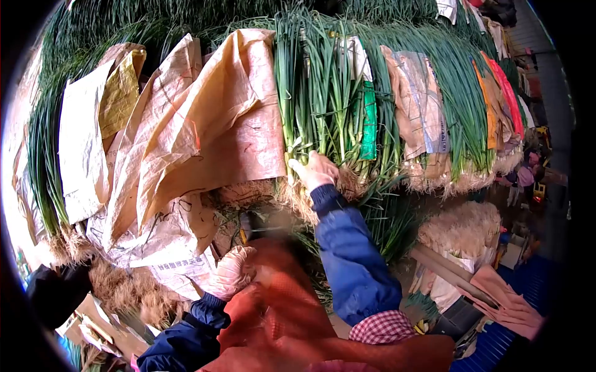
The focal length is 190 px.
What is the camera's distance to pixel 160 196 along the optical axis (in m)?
0.360

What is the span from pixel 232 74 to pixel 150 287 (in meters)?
1.449

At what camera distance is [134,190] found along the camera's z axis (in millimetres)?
299

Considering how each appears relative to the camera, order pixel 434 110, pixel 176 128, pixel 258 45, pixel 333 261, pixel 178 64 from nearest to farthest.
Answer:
pixel 333 261 < pixel 176 128 < pixel 178 64 < pixel 258 45 < pixel 434 110

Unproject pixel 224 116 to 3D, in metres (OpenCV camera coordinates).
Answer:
(-0.192, -0.164, 0.492)

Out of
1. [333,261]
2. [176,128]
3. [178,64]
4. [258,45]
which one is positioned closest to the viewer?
[333,261]

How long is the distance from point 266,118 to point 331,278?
0.434 metres

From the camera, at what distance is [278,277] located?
57.6 cm

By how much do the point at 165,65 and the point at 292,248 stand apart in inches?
37.02

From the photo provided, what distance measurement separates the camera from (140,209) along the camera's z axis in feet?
0.891

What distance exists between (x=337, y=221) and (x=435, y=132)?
23.67 inches

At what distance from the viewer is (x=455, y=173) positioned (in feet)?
2.057

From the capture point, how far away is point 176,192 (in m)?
0.423

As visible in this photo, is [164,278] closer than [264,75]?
No

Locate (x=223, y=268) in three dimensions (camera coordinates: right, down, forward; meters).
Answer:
(-0.145, 0.193, 0.342)

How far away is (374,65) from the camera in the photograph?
22.10 inches

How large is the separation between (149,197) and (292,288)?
1.580 ft

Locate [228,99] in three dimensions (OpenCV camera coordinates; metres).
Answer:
(-0.184, -0.215, 0.489)

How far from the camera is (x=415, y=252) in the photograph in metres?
1.313

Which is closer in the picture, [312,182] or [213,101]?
[312,182]

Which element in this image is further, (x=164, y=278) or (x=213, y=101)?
(x=164, y=278)

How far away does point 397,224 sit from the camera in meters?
0.904

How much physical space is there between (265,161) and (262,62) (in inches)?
11.80
